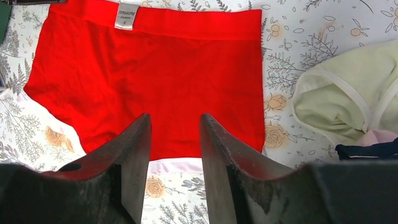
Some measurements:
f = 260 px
Q1. Which way is the pale green garment at 353,89, left or right of the gripper jaws?
A1. right

Q2. To get my fingers lined up with the underwear at 159,71, which way and how far do I move sideways in inches?
A2. 0.8 inches left

Q3. The pale green garment at 353,89: still ahead of the fingertips after they advance 7 inches in the direction they face? Return a boolean.
A3. false

Q4. Question for the scene: gripper goes 11 inches ahead in its facing direction — is the underwear at 159,71 still beyond it? Return a boolean.
A4. false

